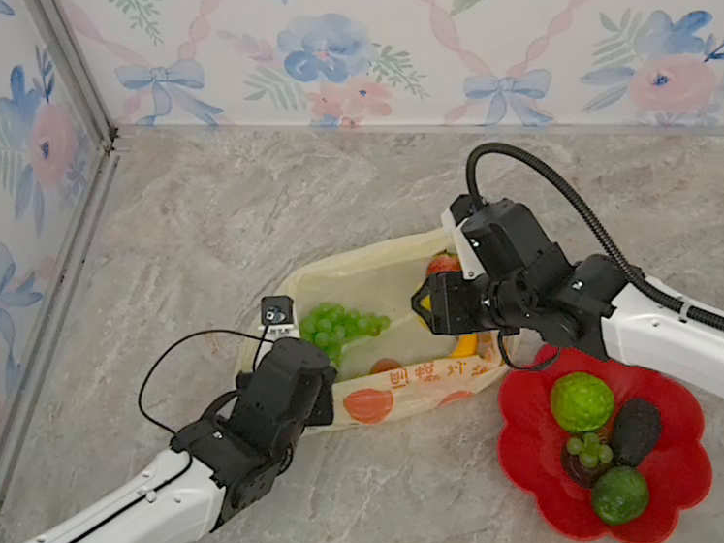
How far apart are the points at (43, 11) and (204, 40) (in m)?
0.225
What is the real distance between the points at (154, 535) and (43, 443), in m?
0.452
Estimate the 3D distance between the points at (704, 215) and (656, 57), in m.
0.261
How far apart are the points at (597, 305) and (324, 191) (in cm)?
63.6
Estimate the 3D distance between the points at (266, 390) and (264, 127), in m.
0.669
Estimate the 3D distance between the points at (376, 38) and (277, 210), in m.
0.310
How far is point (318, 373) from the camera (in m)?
0.670
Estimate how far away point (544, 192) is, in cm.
115.7
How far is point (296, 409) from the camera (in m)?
0.672
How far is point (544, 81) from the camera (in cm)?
119.4
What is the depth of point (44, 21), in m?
1.053
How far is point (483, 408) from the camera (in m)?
0.920
